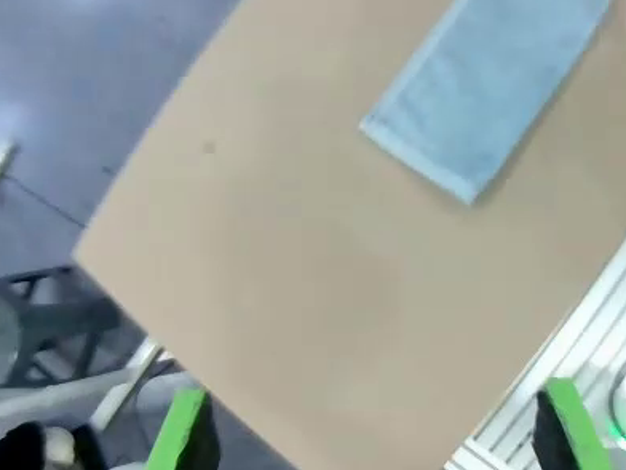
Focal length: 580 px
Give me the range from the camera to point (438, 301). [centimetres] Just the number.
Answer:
68
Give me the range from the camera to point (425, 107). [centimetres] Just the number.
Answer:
70
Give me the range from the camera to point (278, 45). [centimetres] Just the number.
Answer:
76
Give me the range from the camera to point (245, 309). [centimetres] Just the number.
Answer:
75
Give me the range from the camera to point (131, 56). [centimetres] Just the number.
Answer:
191
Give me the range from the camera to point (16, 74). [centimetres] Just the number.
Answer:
209
